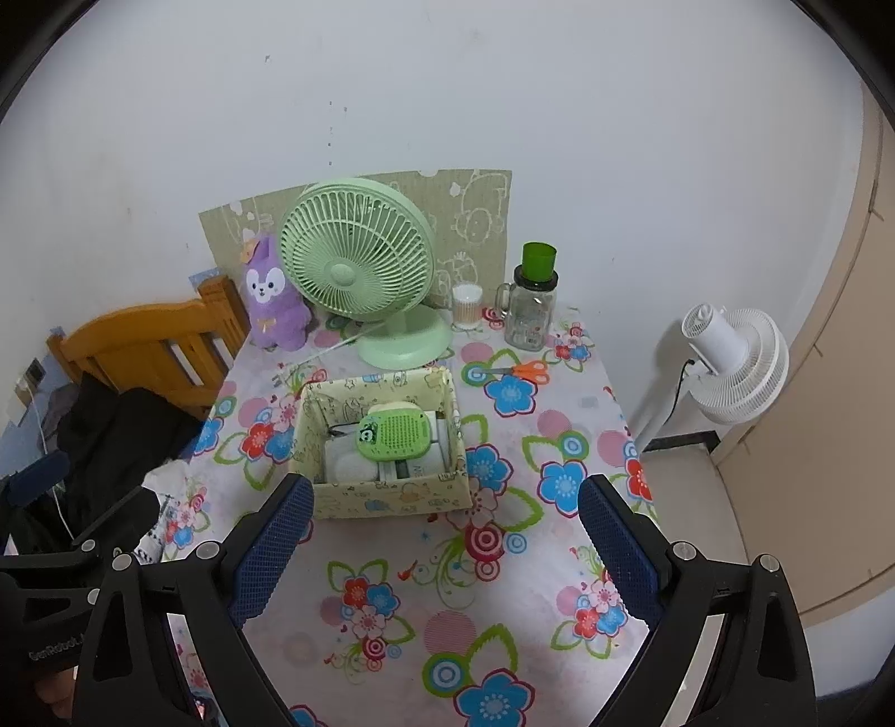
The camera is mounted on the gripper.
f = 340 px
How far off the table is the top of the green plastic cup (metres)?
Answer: 0.186m.
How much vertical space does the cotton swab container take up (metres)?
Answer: 0.072m.
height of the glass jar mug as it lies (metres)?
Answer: 0.135m.
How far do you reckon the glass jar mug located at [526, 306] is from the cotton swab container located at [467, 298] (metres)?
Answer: 0.114m.
